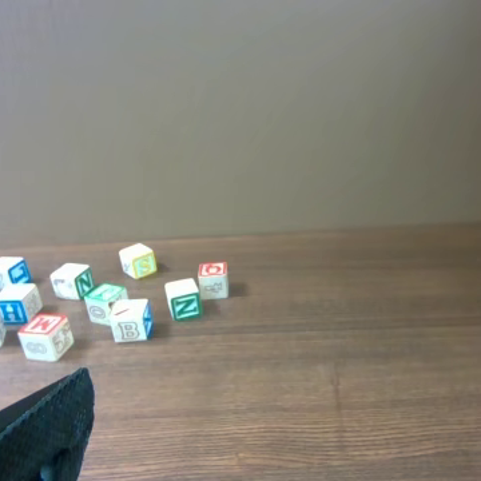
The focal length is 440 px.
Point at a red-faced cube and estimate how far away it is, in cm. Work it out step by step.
Pixel: (46, 338)
Edge pixels: (45, 314), (45, 360)
Apparent size = 360 − 314 = 46 px
Physical size ≈ 4.1 cm
Depth = focal length × physical size ÷ apparent size = 440 × 4.1 ÷ 46 = 39.2 cm
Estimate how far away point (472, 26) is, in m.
0.541
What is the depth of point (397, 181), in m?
0.622
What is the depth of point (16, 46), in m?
0.505
